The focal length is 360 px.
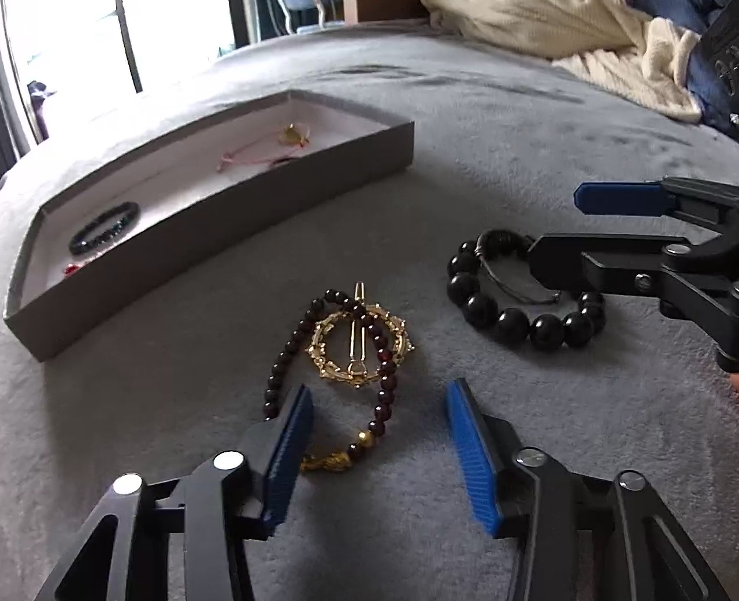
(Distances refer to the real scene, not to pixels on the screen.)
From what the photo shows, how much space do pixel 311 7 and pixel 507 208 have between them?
1.49 meters

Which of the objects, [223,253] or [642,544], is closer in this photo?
[642,544]

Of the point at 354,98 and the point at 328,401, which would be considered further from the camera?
the point at 354,98

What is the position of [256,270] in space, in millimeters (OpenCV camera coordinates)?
(-58, -15, 177)

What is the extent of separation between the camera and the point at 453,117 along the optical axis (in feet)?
1.07

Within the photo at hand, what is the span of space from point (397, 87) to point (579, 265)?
0.43 metres

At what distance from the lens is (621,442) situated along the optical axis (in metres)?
0.09

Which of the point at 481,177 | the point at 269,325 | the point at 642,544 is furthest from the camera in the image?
the point at 481,177

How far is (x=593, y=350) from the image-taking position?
126 millimetres

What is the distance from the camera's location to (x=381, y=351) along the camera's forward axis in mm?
130

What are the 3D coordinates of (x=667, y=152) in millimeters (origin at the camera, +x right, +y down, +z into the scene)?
(396, -201, 318)

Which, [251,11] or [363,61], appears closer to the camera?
[363,61]

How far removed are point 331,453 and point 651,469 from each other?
4.26 inches

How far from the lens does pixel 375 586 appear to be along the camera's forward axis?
0.07 m

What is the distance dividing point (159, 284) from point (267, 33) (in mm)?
2401

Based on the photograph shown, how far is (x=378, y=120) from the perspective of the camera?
26.1 centimetres

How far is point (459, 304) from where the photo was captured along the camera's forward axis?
148 millimetres

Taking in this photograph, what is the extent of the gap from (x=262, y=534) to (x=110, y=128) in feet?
2.52

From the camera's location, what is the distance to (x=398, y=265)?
173 mm

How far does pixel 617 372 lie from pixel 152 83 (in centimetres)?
294.7

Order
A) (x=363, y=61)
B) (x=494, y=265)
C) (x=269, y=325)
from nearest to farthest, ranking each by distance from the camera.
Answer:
(x=269, y=325) → (x=494, y=265) → (x=363, y=61)

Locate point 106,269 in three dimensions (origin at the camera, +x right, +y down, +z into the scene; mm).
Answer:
(-134, -16, 144)

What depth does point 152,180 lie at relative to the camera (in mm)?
281
